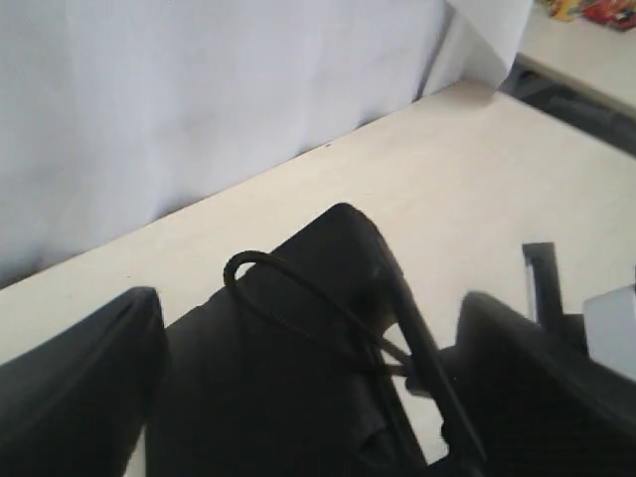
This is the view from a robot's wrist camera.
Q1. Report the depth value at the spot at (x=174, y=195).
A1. 589 mm.

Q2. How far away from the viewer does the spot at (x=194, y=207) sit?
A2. 600 mm.

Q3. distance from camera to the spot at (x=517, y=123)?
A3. 874 mm.

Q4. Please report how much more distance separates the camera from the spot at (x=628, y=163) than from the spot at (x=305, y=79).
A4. 178 mm.

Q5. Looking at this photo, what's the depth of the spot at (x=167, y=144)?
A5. 537 mm.

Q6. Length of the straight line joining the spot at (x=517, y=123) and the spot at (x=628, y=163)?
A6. 187 mm.

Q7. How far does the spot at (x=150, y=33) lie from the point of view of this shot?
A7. 447 mm.

